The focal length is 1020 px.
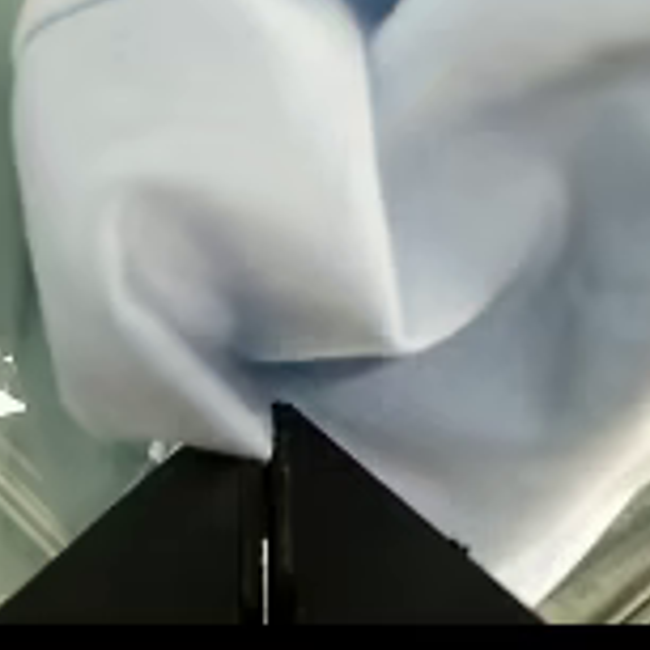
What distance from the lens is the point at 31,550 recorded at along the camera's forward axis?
18.4 centimetres

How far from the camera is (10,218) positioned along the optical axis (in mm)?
150

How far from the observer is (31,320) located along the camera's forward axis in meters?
0.16

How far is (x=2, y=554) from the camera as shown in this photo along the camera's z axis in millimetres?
179

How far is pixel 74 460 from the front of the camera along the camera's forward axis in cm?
18.1

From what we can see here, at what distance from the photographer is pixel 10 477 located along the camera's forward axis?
0.565 feet

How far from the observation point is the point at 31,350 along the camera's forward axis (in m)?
0.16

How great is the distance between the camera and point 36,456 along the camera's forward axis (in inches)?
6.86
